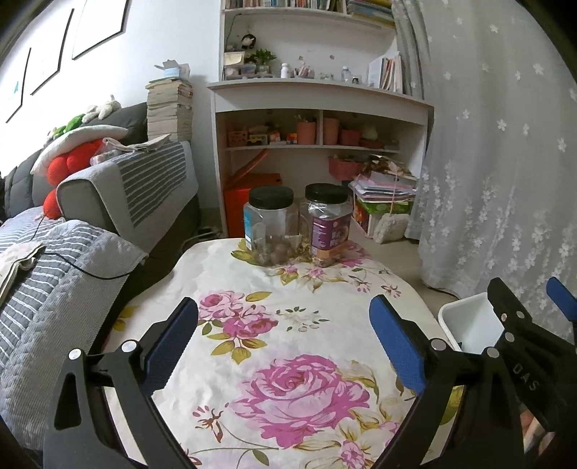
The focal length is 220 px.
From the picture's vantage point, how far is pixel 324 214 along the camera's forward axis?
1.472ft

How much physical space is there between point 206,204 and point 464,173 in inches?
50.90

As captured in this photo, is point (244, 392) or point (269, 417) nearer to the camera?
point (269, 417)

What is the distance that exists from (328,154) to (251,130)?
0.491 meters

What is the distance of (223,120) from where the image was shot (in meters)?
0.897

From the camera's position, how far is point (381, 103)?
2.525 ft

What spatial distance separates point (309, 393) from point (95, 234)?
527 mm

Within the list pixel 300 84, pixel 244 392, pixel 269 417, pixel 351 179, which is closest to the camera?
pixel 269 417

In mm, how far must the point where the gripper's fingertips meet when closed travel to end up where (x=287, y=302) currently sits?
281

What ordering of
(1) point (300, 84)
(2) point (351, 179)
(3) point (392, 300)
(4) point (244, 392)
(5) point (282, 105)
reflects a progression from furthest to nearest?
1. (2) point (351, 179)
2. (5) point (282, 105)
3. (1) point (300, 84)
4. (3) point (392, 300)
5. (4) point (244, 392)

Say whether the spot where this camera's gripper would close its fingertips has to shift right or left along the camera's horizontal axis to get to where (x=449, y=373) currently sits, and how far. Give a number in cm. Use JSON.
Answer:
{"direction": "right", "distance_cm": 5.6}

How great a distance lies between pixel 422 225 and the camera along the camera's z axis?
88.8cm

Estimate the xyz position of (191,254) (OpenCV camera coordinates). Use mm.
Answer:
(-240, 42, 537)

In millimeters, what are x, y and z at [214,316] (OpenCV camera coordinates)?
(-124, 138, 364)

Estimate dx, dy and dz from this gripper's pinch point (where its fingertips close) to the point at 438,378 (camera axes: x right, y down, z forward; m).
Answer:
(0.051, 0.011, -0.082)

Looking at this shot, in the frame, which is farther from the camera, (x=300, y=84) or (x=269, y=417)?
(x=300, y=84)

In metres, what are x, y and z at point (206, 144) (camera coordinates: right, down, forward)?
(-0.433, -0.523, 1.109)

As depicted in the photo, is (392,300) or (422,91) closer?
(392,300)

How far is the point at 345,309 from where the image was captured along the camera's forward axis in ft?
1.234

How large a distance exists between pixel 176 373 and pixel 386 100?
1.127 meters

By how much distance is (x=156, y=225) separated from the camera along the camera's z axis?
69.9 cm

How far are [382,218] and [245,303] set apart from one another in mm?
865

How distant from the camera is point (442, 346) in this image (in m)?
0.062

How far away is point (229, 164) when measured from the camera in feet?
3.717

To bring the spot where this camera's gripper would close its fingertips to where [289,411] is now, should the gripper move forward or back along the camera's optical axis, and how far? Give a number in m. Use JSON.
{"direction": "forward", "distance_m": 0.089}

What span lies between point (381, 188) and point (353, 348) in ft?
2.834

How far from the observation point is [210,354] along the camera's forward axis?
0.962 feet
